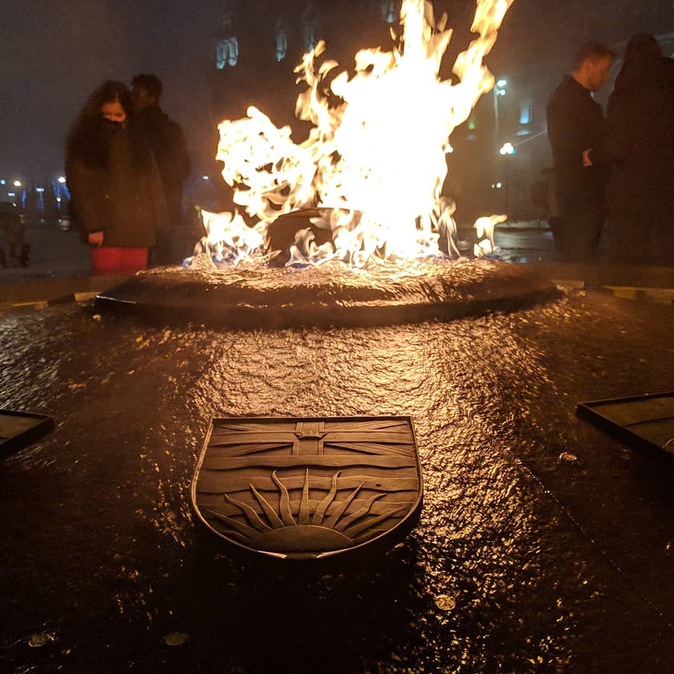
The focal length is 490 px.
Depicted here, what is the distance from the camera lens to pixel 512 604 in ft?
3.71

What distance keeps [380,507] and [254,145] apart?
16.5 feet

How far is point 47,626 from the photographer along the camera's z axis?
1.08m

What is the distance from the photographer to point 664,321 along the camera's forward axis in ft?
10.5

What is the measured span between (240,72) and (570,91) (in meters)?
32.6

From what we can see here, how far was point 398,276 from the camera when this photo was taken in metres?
3.33

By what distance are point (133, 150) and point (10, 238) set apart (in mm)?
8433

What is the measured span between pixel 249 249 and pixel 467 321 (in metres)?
2.99

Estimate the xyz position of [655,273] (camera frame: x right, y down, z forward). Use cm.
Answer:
(276, -56, 428)

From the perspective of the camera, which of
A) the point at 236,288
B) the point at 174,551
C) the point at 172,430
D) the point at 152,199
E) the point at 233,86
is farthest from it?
the point at 233,86

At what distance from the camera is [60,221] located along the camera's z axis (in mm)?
20000

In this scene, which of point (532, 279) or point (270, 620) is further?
point (532, 279)

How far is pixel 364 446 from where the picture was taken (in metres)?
1.59

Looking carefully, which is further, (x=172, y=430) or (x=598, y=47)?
(x=598, y=47)

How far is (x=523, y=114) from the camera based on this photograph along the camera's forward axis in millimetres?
35562

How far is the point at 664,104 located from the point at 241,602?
6332 millimetres

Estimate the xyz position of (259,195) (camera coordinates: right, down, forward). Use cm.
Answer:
(-86, -156, 545)

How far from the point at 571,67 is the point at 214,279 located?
1465 inches

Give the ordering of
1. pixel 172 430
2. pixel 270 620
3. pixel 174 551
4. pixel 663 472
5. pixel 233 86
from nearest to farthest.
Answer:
pixel 270 620, pixel 174 551, pixel 663 472, pixel 172 430, pixel 233 86

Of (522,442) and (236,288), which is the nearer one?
(522,442)

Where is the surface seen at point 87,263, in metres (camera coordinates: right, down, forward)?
(-5.21, -1.53, 10.30)

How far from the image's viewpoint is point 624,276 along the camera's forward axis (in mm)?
4398

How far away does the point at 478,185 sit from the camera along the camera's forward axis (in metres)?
30.4
